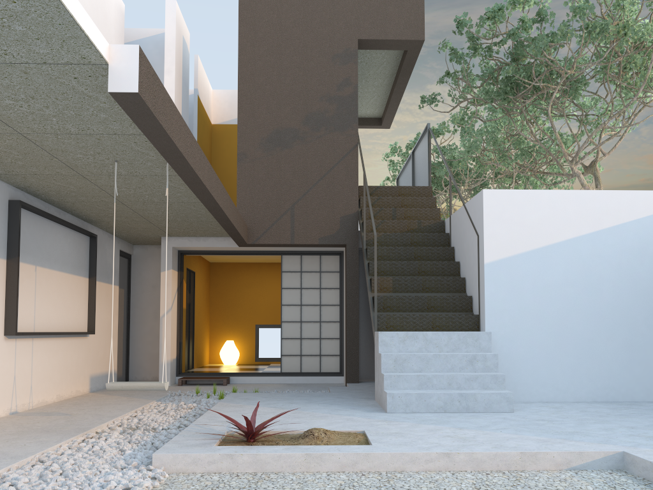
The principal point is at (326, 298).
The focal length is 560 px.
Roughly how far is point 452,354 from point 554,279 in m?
1.47

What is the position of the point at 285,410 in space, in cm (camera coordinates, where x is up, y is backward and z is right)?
(-104, -524, -38)

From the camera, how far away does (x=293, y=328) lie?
28.7ft

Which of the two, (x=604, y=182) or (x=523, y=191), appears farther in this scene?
(x=604, y=182)

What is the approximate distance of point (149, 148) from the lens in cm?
428

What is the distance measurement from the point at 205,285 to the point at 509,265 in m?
6.54

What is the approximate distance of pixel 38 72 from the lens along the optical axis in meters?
3.03

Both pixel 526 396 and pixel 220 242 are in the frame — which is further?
pixel 220 242

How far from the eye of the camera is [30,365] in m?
5.75

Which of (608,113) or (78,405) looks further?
(608,113)

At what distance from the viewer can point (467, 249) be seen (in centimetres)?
660

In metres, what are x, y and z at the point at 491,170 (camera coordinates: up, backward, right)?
(3.15, -13.85, 4.07)

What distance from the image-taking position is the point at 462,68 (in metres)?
8.44

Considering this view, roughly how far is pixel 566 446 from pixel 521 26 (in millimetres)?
5740

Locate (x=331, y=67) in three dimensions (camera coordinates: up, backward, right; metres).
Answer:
(3.37, -8.22, 0.08)

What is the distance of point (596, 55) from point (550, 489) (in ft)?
26.4

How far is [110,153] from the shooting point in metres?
4.41

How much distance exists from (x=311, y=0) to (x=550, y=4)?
14.9 metres

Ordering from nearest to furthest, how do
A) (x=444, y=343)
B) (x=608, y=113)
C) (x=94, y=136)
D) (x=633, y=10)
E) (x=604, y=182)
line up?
(x=94, y=136), (x=444, y=343), (x=633, y=10), (x=608, y=113), (x=604, y=182)

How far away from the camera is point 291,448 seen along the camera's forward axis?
3.53m

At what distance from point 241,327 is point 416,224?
5050 millimetres

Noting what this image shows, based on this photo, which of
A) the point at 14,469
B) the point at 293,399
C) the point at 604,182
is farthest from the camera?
the point at 604,182

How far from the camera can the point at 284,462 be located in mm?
3408
